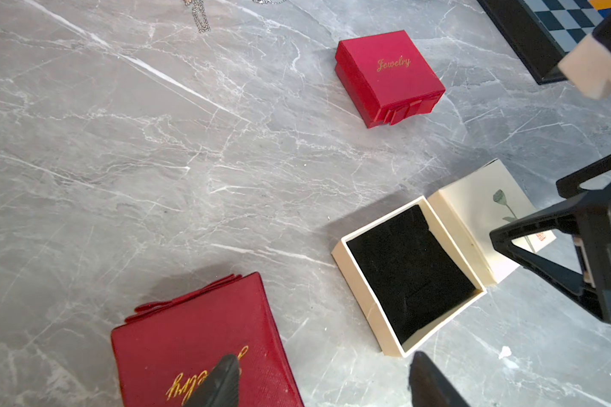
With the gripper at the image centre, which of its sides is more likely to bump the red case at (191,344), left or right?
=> left
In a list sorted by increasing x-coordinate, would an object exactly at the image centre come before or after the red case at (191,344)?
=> after
